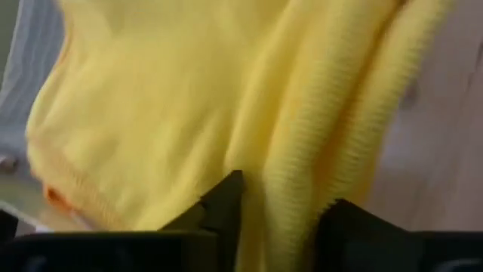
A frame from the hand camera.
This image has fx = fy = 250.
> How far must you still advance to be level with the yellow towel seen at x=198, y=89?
0.037 m more.
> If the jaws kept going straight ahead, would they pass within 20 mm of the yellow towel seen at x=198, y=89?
Nope
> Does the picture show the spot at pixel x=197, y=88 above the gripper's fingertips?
Yep.
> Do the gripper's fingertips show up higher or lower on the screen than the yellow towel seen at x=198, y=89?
In the photo, the gripper's fingertips appear lower than the yellow towel seen at x=198, y=89.
